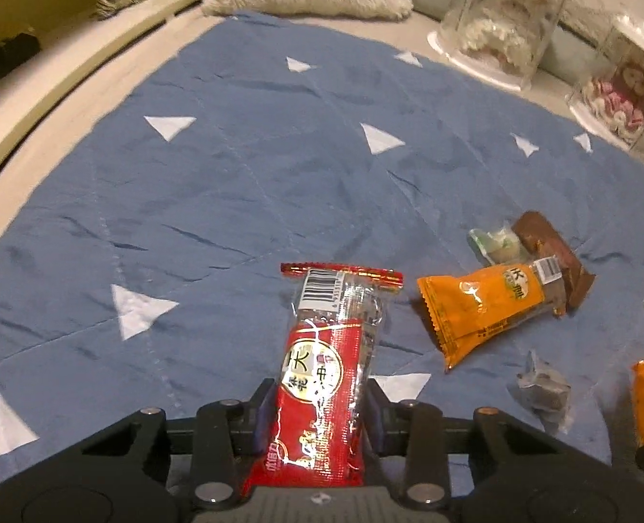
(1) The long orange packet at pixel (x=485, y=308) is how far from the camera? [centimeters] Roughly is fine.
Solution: 20 centimeters
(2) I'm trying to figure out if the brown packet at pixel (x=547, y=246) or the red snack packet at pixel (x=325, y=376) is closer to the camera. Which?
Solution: the red snack packet
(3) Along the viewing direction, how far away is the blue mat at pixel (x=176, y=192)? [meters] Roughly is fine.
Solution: 0.23 meters
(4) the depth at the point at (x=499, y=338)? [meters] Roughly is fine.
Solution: 0.22 meters
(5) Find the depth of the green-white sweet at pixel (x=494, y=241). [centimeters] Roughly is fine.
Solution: 25 centimeters
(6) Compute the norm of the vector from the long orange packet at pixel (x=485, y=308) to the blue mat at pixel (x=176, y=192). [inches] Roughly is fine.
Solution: 8 inches
